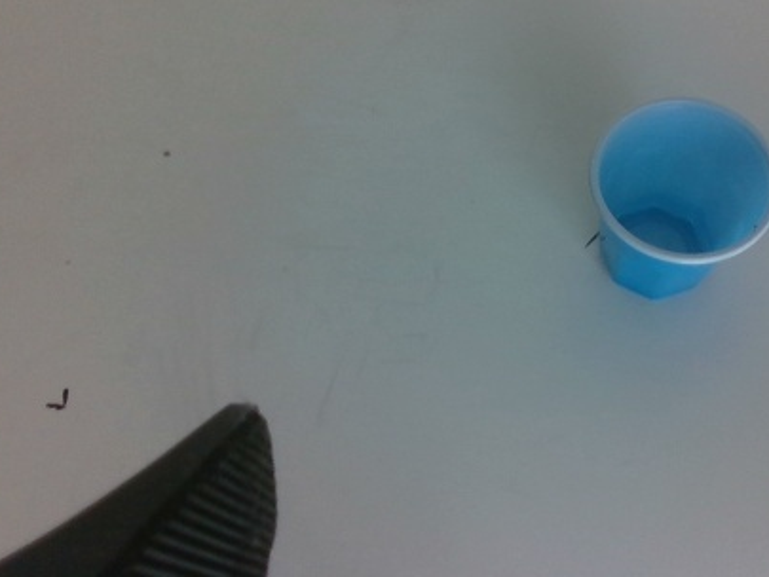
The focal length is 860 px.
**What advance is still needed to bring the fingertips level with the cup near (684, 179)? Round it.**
~10 in

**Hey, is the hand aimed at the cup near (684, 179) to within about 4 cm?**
no

